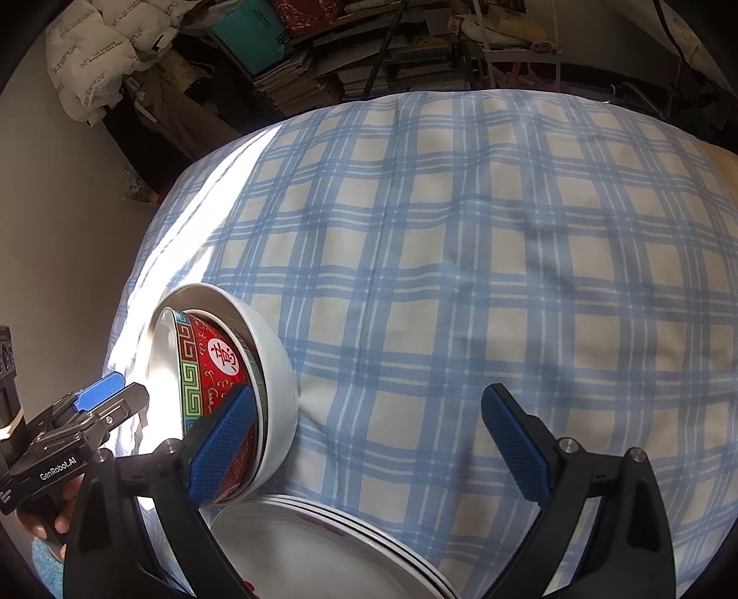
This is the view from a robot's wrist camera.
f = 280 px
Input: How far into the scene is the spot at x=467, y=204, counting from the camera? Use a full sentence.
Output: Measured from the camera, the spot at x=467, y=204 is 16.6 centimeters away.
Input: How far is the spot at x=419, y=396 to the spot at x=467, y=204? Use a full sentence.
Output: The 3D distance between the spot at x=419, y=396 and the spot at x=467, y=204 comes to 12.0 centimeters.
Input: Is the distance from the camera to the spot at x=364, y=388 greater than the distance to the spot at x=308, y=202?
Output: Nope.
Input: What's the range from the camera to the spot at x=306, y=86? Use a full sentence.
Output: The range from the camera to the spot at x=306, y=86 is 69.6 centimeters.
